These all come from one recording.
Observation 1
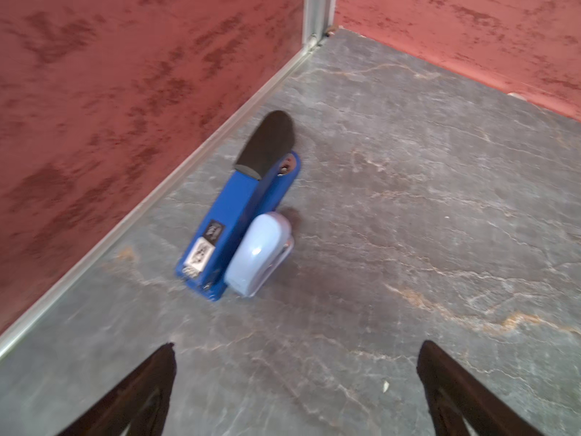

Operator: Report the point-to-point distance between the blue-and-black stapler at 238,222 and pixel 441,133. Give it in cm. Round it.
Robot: approximately 25 cm
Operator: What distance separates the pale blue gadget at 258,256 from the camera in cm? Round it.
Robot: approximately 17 cm
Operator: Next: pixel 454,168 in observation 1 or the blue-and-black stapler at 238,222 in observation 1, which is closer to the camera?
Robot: the blue-and-black stapler at 238,222 in observation 1
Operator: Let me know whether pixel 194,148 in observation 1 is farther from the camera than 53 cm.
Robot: no
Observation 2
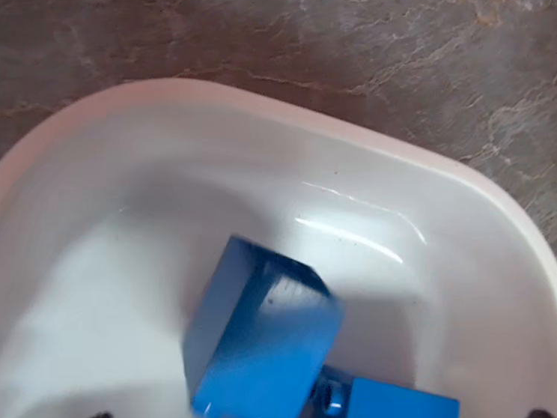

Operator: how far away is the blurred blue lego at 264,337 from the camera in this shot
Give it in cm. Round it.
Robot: approximately 15 cm
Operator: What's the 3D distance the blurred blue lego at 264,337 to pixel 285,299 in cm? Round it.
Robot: approximately 1 cm
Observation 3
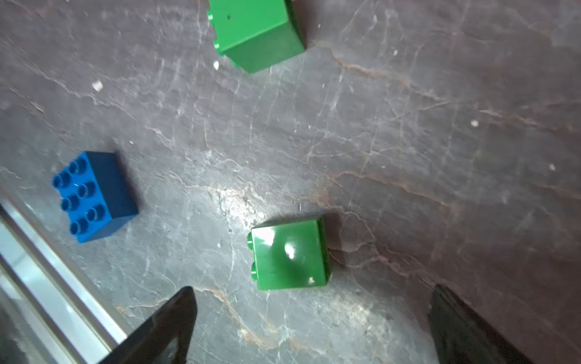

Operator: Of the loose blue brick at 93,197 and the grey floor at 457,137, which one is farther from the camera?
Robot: the loose blue brick
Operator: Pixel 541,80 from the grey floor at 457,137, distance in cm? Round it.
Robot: approximately 4 cm
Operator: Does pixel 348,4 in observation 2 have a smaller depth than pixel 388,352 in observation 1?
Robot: no
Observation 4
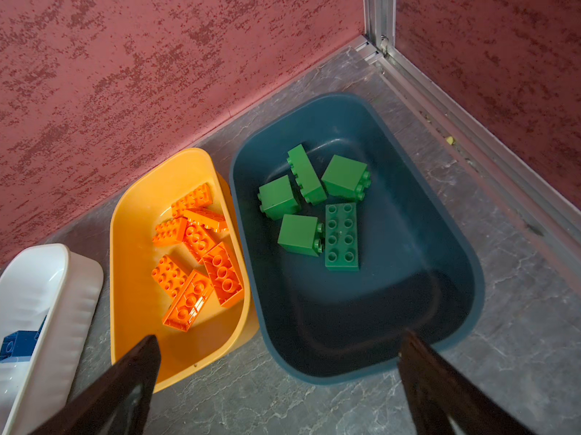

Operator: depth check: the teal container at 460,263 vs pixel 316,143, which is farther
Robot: pixel 316,143
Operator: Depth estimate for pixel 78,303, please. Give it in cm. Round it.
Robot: approximately 32 cm
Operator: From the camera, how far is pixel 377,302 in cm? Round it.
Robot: approximately 24 cm
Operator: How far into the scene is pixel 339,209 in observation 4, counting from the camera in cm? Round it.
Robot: approximately 26 cm
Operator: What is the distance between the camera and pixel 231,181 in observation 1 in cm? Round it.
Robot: approximately 19 cm
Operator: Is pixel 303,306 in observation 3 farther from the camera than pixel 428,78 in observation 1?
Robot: no
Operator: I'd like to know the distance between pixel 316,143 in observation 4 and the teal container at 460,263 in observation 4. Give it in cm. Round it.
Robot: approximately 20 cm
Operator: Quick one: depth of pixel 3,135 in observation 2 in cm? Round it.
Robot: approximately 18 cm
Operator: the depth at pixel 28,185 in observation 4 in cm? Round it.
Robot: approximately 40 cm
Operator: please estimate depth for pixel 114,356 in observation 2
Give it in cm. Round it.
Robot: approximately 18 cm
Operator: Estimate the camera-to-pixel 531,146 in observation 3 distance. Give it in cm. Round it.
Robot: approximately 11 cm
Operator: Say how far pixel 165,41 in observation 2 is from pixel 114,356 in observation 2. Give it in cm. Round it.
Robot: approximately 11 cm
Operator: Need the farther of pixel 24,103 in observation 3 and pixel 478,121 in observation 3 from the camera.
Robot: pixel 24,103 in observation 3
